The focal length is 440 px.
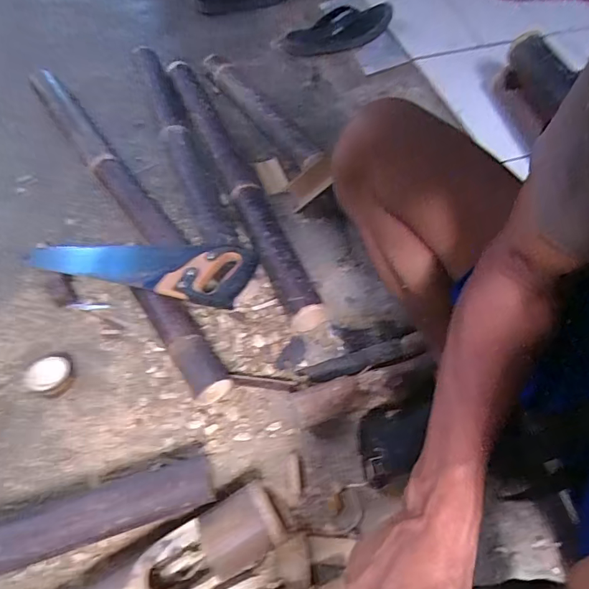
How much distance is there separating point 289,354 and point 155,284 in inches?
9.77

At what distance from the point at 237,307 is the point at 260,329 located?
6.1cm

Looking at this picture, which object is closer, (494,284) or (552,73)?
(494,284)

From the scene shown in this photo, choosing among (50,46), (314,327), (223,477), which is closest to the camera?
(223,477)

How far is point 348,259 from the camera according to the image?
812mm

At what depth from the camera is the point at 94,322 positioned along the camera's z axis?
29.45 inches

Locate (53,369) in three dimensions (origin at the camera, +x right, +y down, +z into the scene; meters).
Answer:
(-0.369, 0.115, 0.674)

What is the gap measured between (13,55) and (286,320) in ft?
3.110

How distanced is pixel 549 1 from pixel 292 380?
1217mm

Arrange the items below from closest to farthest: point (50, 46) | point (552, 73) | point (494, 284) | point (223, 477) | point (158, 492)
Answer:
point (494, 284), point (158, 492), point (223, 477), point (552, 73), point (50, 46)

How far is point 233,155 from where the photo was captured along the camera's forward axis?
90.9cm

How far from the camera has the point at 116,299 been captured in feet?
2.530

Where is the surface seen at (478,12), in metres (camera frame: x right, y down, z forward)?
(0.481, -0.737, 1.148)

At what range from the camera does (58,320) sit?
29.90 inches

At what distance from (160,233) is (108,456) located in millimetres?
394

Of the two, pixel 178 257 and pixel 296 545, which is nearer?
pixel 296 545

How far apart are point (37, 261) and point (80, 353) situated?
7.73 inches

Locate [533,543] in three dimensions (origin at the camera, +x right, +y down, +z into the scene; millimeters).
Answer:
(307, 320, 565)

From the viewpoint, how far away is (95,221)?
88.0 centimetres

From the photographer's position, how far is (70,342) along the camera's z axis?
2.413ft

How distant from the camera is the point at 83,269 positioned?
2.469ft

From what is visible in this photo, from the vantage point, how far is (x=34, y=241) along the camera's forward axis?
2.740 feet

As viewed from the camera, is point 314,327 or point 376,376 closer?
point 376,376
